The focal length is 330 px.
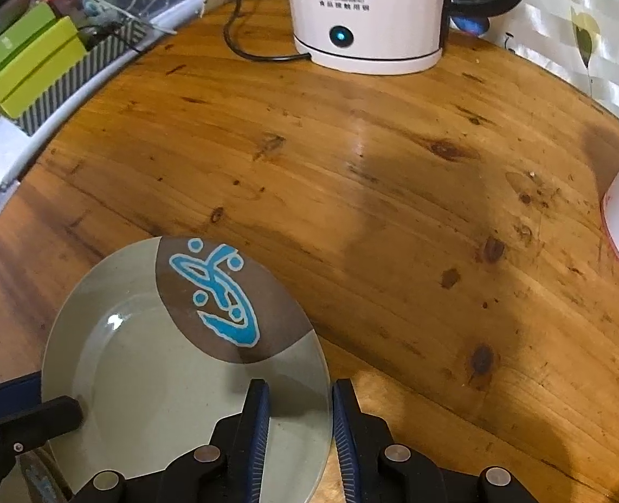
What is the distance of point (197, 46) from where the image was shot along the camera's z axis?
320mm

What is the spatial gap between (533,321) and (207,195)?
0.212m

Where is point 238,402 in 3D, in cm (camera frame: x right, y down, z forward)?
(-2.9, 6.1, 12.3)

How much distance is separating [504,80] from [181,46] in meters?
0.354

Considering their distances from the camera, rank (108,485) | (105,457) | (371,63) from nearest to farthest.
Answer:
(108,485), (105,457), (371,63)

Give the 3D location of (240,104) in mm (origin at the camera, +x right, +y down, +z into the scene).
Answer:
(-54, -121, 250)

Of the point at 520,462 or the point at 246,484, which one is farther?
the point at 520,462

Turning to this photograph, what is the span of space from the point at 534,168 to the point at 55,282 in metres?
0.364

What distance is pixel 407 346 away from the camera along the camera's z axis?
155 mm

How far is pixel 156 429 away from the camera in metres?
0.123

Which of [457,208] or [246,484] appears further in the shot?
[457,208]

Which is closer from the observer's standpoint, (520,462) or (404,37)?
(520,462)

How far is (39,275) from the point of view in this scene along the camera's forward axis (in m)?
0.201

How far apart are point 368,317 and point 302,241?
5.6 centimetres

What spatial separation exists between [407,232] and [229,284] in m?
0.105

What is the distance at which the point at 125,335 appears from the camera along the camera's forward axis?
13.9 cm

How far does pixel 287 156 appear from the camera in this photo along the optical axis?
218 millimetres

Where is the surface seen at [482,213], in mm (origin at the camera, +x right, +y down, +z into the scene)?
(106, -27, 187)

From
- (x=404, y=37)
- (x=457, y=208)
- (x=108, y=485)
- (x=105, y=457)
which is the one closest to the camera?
(x=108, y=485)

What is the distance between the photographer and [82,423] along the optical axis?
0.121 meters

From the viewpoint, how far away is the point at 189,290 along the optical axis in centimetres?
13.8

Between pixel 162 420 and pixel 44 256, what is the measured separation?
188 mm

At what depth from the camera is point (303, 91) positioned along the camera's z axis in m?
0.250
